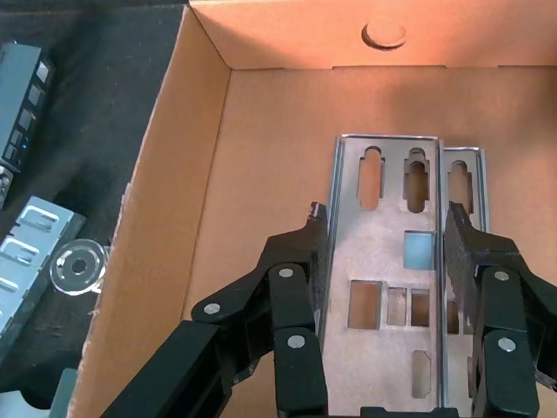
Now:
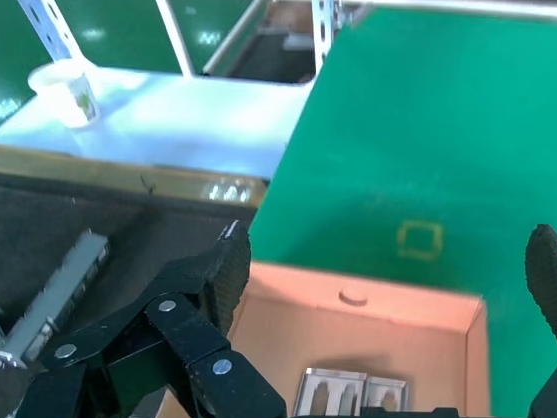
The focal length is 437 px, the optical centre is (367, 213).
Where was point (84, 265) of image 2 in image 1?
[20, 86]
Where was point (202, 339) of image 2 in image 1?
on the gripper
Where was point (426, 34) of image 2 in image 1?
out of view
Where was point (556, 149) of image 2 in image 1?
out of view
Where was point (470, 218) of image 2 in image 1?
out of view
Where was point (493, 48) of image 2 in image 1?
out of view
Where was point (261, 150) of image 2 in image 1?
out of view
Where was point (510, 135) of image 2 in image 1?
out of view
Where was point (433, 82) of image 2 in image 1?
out of view
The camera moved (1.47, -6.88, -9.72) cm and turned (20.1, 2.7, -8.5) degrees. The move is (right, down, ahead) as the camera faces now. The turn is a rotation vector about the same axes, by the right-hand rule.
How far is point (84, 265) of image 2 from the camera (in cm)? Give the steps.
Same point in image 1: (20, 86)
Lens distortion: small
With the camera's turn undone = (20, 86) rotated by (-20.1, -2.7, 8.5) degrees = (18, 191)
Parallax in y = 191 − 265 = -74 px
Pixels from centre = 191 − 213 = -22 px
Depth = (focal length × move down − pixels from centre × move ahead) / parallax = (437 × (-6.88) − (-22) × (-9.72)) / (-74) = (-3006.56 − 213.84) / (-74) = -3220.4 / (-74) = 43.5 cm
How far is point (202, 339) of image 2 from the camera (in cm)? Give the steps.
Same point in image 1: it moves with the camera, so can't triangulate
Depth by eye ≈ 9.6 cm
